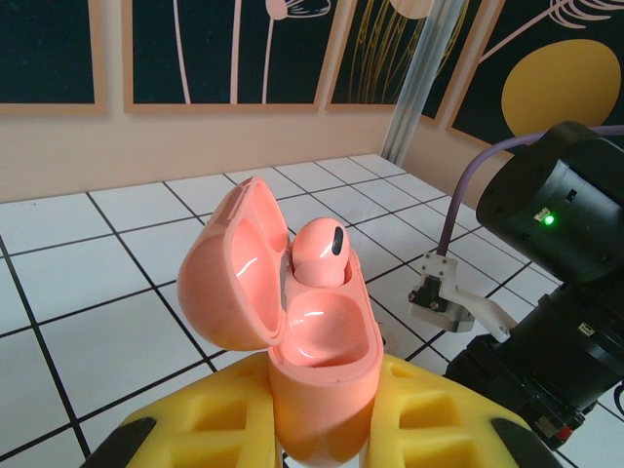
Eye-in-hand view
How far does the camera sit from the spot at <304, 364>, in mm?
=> 71 millimetres
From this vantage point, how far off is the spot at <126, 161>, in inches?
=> 19.6 inches
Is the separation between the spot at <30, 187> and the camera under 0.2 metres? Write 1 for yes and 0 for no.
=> 0
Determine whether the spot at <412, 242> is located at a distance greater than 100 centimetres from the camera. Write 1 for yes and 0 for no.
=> 0
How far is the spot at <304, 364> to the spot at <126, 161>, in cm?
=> 50.4 centimetres
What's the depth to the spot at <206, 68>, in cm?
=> 50.5 centimetres
